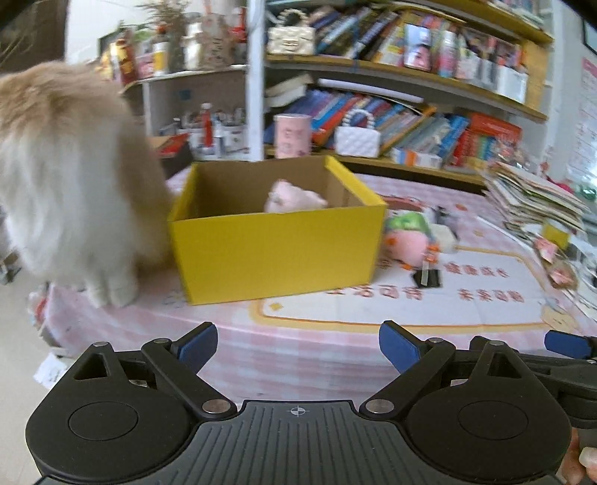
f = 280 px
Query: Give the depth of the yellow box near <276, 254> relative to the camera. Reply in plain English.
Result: About 12.3 inches from the camera.
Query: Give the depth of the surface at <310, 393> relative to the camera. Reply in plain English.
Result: About 14.0 inches from the camera.
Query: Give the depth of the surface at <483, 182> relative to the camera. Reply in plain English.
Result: About 29.2 inches from the camera.
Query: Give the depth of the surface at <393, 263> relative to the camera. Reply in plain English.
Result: About 16.7 inches from the camera.
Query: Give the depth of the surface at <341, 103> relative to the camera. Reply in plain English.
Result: About 29.6 inches from the camera.
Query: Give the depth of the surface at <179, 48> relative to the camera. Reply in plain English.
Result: About 27.2 inches from the camera.
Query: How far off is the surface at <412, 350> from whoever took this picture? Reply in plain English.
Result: Roughly 3.9 inches from the viewpoint.
